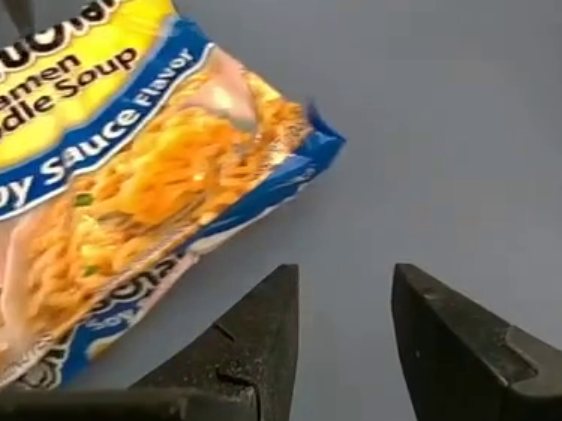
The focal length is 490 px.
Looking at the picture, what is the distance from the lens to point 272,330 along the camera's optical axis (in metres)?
0.073

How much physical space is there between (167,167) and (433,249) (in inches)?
3.41

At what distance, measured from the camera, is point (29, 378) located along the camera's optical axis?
12.0cm

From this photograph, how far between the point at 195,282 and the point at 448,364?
98 millimetres

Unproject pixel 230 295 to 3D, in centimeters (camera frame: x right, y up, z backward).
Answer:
(-1.6, -2.7, -15.4)

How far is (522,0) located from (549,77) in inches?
1.60

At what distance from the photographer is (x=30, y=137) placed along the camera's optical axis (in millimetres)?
139

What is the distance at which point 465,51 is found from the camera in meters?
0.189

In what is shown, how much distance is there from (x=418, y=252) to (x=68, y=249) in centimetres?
10.3

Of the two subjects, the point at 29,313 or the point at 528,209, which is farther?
the point at 528,209

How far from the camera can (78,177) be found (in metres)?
0.135

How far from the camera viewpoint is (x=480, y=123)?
0.175 meters

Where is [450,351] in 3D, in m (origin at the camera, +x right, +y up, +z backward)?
(0.026, -0.022, -0.074)

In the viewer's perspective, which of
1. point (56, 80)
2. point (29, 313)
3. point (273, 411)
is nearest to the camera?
point (273, 411)

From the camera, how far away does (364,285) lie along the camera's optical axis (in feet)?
0.500

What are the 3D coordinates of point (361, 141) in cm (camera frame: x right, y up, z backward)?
(2.9, 2.5, -17.5)

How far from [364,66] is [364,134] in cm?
3.1

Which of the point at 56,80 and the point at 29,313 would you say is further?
the point at 56,80

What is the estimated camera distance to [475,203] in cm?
16.2

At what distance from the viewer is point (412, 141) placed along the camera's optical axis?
0.569 ft

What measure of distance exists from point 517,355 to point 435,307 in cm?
1.8

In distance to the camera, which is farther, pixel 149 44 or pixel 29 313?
pixel 149 44

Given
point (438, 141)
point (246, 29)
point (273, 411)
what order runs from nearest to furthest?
point (273, 411) < point (438, 141) < point (246, 29)
